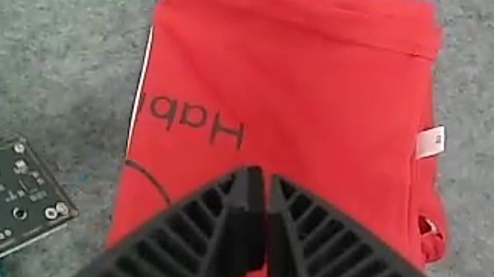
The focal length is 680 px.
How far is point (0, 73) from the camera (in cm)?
36.2
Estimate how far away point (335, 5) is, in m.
0.364
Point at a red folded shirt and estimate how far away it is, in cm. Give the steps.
Position in the image: (275, 105)
Opposite edges: (136, 93), (432, 118)
Apparent size = √((432 − 136)² + (118 − 93)²) = 297 px
Physical size ≈ 15.1 cm
Depth = focal length × physical size / apparent size = 680 × 15.1 / 297 = 34.6 cm
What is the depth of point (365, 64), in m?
0.358
